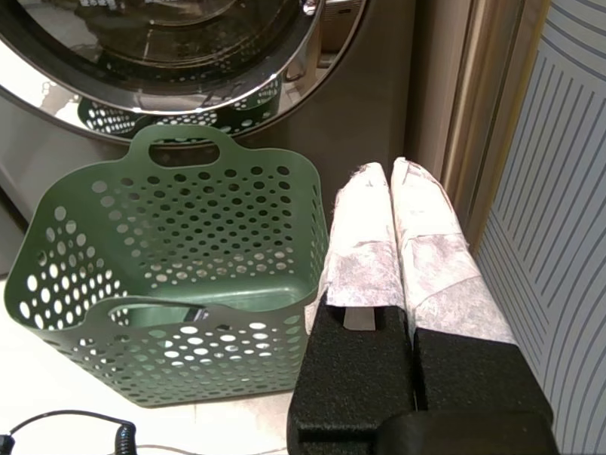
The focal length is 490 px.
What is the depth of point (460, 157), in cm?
44.9
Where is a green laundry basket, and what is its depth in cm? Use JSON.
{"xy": [166, 239], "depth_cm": 80.5}
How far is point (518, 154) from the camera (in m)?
0.40
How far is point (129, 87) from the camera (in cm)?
65.6
